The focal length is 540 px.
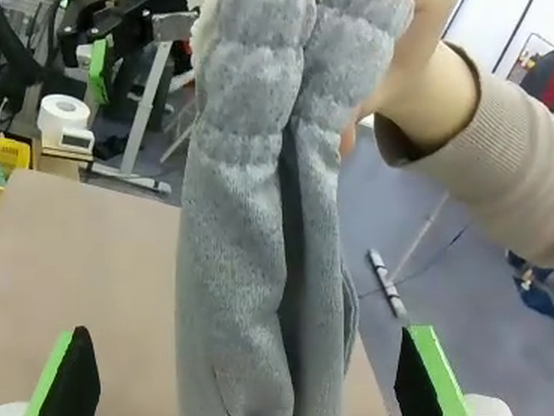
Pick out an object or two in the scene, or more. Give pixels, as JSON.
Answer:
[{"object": "pants", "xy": [272, 265]}]

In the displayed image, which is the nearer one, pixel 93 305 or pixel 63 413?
pixel 63 413

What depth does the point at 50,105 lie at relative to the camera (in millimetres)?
1897

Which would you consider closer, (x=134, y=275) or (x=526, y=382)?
(x=134, y=275)

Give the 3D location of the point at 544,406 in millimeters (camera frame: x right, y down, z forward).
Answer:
(1301, 962, 2322)

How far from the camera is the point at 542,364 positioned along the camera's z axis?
8.600 ft

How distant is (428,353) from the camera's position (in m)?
0.121

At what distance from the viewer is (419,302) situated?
8.671ft

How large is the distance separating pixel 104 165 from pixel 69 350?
263.8cm

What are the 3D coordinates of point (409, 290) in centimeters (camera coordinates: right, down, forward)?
(66.6, 41.6, 268.6)

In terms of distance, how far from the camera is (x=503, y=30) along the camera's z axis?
4927mm

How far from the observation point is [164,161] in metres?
2.882

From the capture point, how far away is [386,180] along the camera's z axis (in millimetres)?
3779

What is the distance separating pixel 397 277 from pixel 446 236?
2.843 feet

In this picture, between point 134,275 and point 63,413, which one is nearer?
point 63,413

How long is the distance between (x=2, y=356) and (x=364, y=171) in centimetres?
335.6

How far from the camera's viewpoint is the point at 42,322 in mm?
623

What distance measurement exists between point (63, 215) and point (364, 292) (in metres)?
1.904
